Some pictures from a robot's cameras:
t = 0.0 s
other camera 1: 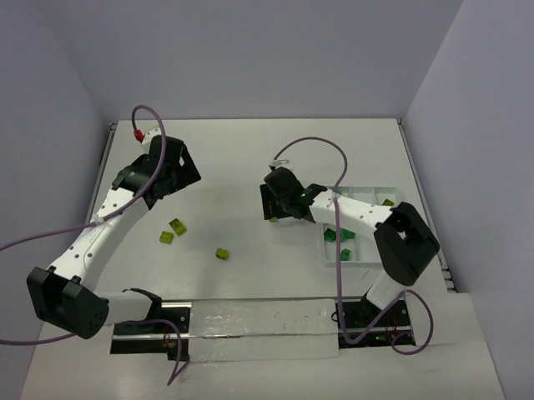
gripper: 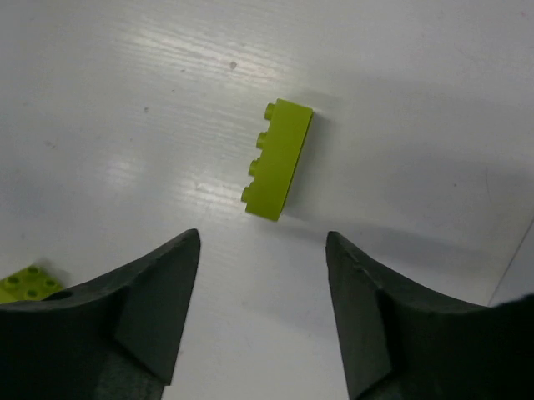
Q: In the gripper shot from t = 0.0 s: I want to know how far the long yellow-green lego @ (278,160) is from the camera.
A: about 6.7 inches
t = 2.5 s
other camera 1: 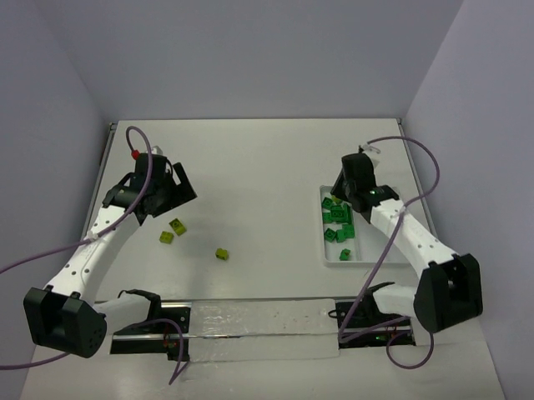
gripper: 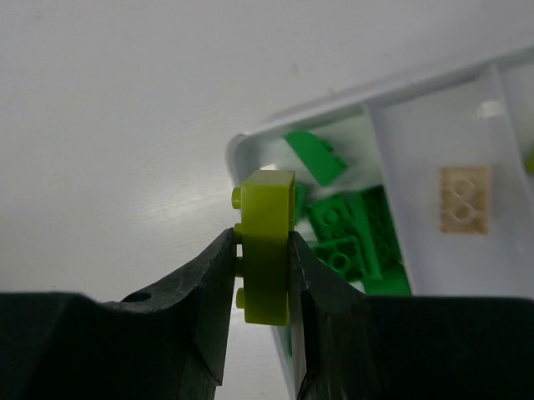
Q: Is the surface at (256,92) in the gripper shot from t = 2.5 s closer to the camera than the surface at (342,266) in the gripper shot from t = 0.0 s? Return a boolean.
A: false
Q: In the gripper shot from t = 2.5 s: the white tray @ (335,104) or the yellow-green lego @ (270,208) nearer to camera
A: the yellow-green lego
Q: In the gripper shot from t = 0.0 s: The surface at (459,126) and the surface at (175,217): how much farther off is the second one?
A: about 1.5 inches
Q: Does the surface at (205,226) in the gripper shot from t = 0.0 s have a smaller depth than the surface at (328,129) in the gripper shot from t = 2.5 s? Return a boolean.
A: true
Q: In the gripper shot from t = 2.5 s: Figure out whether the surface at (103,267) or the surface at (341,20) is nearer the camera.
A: the surface at (341,20)
